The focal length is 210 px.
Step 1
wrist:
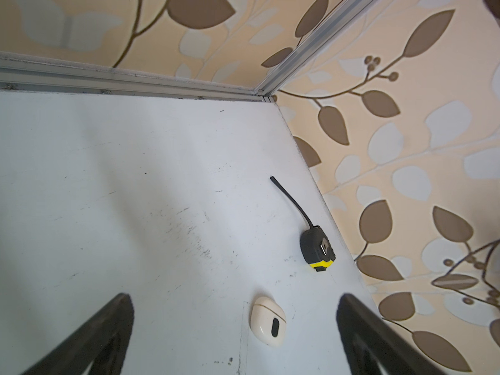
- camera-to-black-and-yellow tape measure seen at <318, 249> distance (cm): 39.3
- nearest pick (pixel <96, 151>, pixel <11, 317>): pixel <11, 317>
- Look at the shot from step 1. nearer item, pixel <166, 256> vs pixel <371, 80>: pixel <166, 256>
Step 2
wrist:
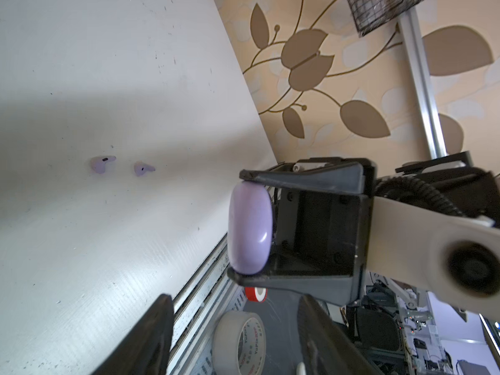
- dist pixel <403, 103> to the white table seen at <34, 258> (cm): 77.5
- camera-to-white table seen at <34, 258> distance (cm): 18.7
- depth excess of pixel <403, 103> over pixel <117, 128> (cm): 29.9
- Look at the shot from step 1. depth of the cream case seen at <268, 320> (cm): 26.4
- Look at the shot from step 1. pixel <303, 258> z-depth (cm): 39.9
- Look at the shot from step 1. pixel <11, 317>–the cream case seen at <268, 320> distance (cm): 23.8
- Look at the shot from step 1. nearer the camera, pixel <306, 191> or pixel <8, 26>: pixel <8, 26>
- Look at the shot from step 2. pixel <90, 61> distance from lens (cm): 27.0
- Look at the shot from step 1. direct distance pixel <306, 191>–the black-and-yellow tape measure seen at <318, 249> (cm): 15.3
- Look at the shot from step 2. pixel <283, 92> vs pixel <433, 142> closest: pixel <433, 142>
